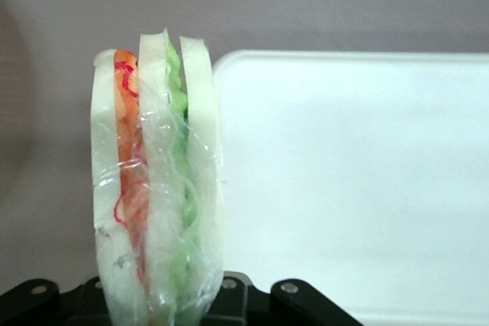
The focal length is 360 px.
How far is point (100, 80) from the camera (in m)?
0.12
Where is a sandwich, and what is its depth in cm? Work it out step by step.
Location: (154, 115)
Opposite edges: (93, 195), (219, 191)
Size in the image = sqrt((219 - 93)^2 + (195 - 191)^2) = 126 px
True size ≈ 3.9 cm
Depth = focal length * true size / size in the image = 360 * 3.9 / 126 = 11.1 cm
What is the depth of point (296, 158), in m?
0.33
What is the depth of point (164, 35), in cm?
13.7
